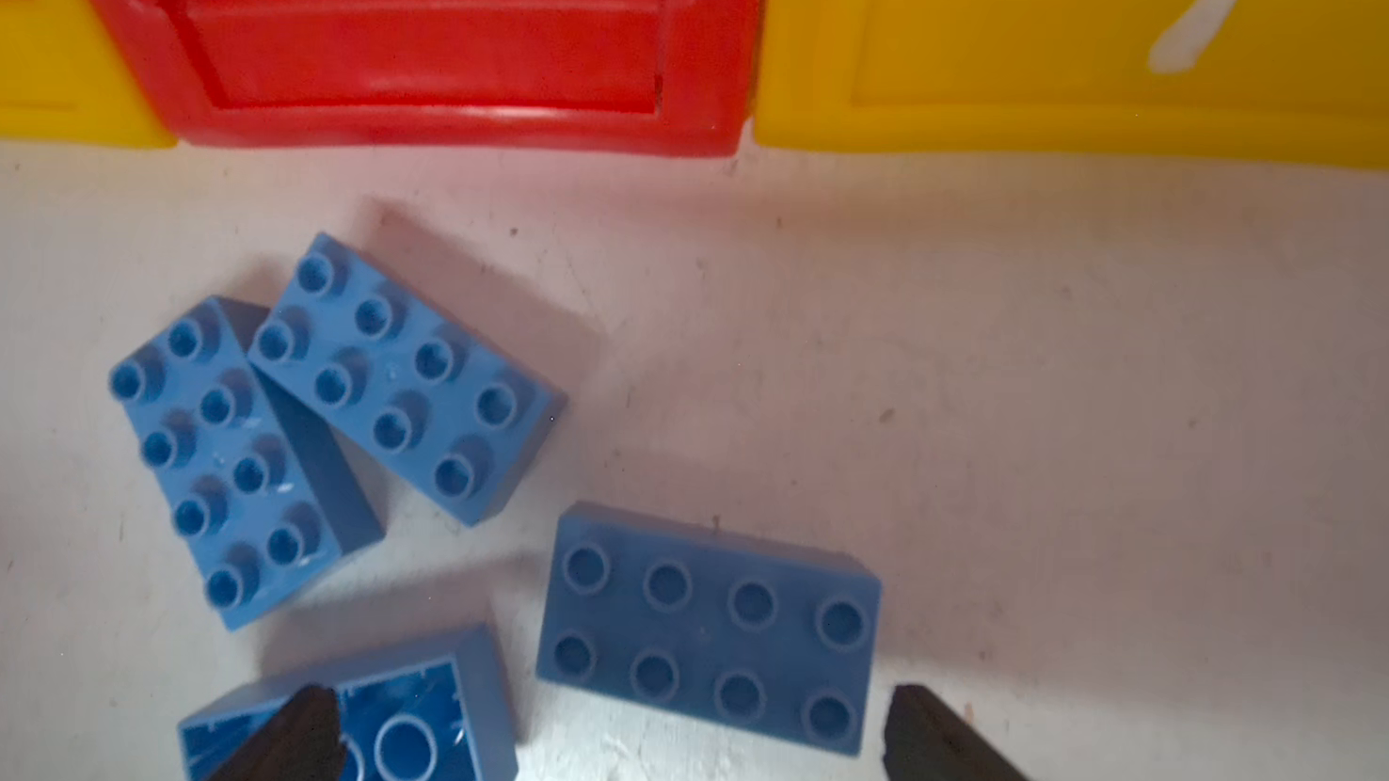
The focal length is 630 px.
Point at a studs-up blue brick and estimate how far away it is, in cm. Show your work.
Pixel: (711, 627)
Opposite edges: (548, 594), (872, 659)
Size in the image = √((872 − 548)² + (659 − 594)²) = 330 px
Actual size ≈ 6.4 cm
Depth = focal length × actual size / size in the image = 630 × 6.4 / 330 = 12.2 cm
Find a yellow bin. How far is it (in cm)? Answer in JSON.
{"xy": [937, 39], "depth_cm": 10.8}
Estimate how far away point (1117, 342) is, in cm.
13.6
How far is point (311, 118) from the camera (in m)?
0.131
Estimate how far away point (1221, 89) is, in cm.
10.9
